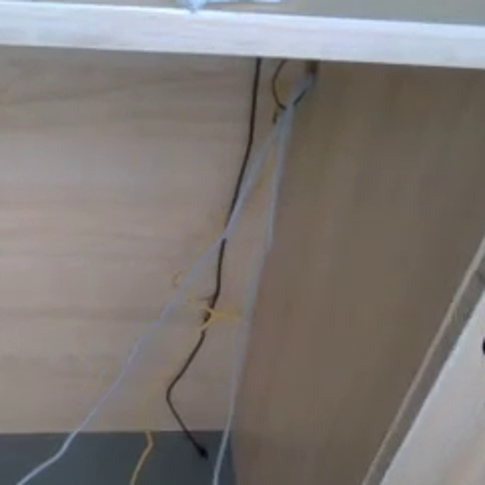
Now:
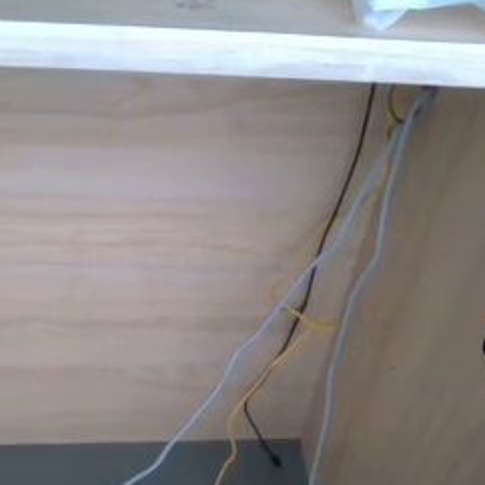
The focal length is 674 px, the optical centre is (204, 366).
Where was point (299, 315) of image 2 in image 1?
[208, 305]
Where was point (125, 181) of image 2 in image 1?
[18, 167]
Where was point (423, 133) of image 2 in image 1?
[305, 118]
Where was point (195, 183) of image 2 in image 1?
[90, 170]
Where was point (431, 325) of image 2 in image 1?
[310, 313]
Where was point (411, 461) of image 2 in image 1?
[297, 450]
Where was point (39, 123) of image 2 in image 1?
out of view
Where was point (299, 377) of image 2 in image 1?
[220, 368]
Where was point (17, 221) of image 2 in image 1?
out of view
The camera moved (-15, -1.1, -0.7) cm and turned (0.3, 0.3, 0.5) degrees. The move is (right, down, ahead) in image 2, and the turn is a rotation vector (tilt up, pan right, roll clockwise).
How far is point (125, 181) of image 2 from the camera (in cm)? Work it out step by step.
Same point in image 1: (18, 167)
Lens distortion: small
Corrected for the turn = (18, 167) rotated by (-0.3, -0.3, -0.5) degrees = (13, 172)
Parallax in x = 13 - 125 = -112 px
Pixels from centre = 13 - 204 = -191 px
Depth = (focal length * move right - pixels from centre * move ahead) / parallax = (674 * (-15) - (-191) * (-0.7)) / (-112) = (-10110 - 133.7) / (-112) = -10243.7 / (-112) = 91.5 cm
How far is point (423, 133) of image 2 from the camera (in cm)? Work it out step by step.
Same point in image 1: (305, 118)
Lens distortion: small
Corrected for the turn = (305, 118) rotated by (-0.3, -0.3, -0.5) degrees = (299, 121)
Parallax in x = 299 - 423 = -124 px
Pixels from centre = 299 - 204 = 95 px
Depth = (focal length * move right - pixels from centre * move ahead) / parallax = (674 * (-15) - 95 * (-0.7)) / (-124) = (-10110 - (-66.5)) / (-124) = -10043.5 / (-124) = 81.0 cm
